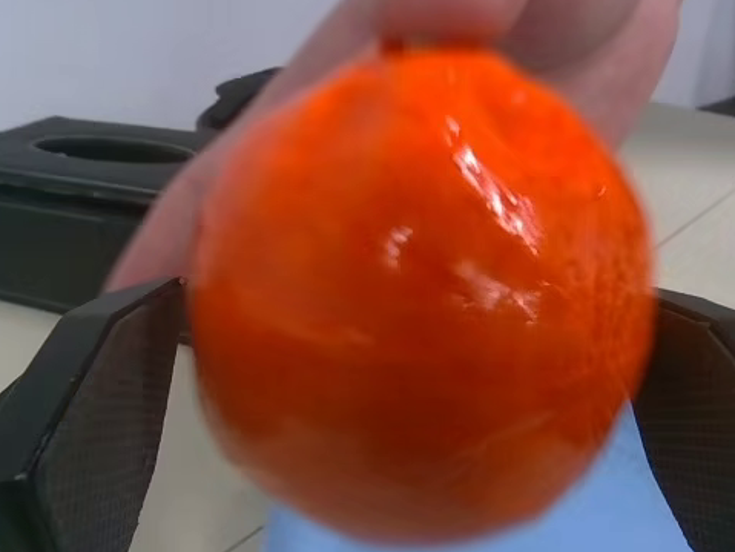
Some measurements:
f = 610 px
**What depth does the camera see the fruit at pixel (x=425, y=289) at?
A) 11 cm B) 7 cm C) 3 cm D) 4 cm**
B

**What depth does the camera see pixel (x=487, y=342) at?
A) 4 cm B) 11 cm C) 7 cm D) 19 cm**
C

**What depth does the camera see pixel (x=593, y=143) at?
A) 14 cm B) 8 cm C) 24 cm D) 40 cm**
B

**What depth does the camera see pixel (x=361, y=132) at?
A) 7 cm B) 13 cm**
A

